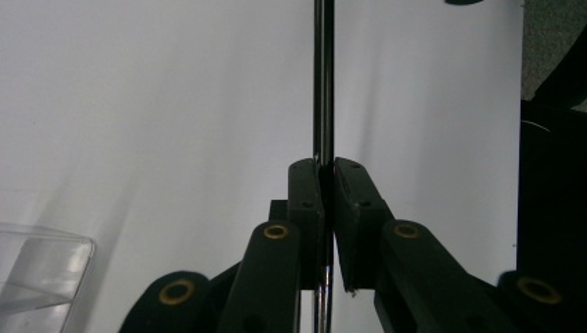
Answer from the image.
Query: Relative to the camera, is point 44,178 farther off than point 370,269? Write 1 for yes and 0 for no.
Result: 1
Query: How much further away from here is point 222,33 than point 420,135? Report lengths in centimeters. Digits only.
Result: 4.4
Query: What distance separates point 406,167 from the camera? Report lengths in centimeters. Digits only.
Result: 21.9
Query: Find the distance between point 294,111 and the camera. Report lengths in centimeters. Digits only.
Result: 24.0
